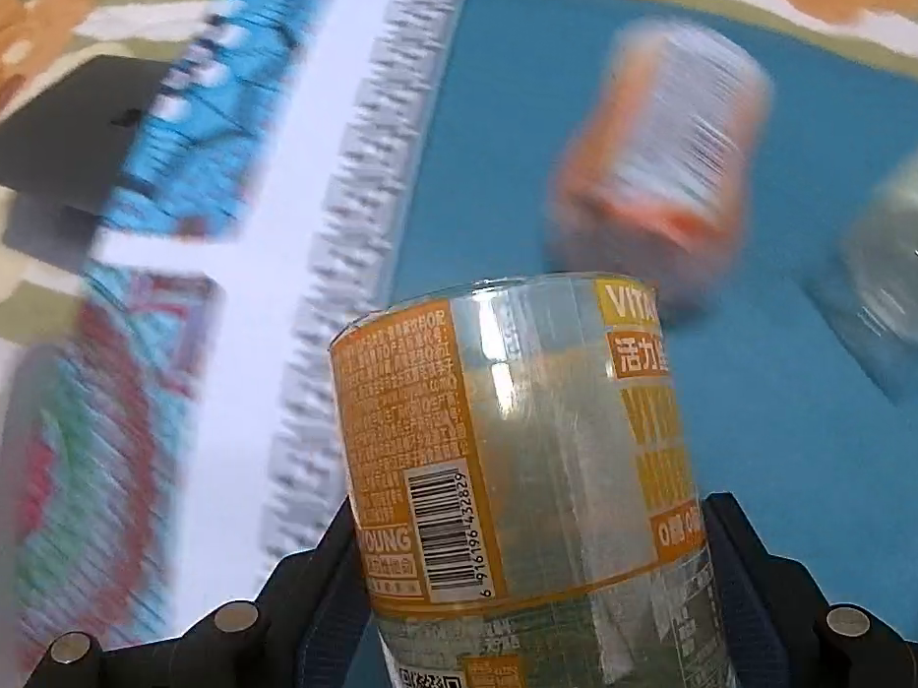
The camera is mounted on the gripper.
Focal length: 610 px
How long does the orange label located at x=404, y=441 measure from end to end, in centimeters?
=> Roughly 4.2 centimeters.
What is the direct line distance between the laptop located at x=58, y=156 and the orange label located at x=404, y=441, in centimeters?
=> Best guess: 45.6 centimeters.
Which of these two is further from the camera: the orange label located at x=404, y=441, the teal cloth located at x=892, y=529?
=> The teal cloth, it's more distant.
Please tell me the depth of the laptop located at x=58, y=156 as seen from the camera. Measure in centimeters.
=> Around 33.1 centimeters.
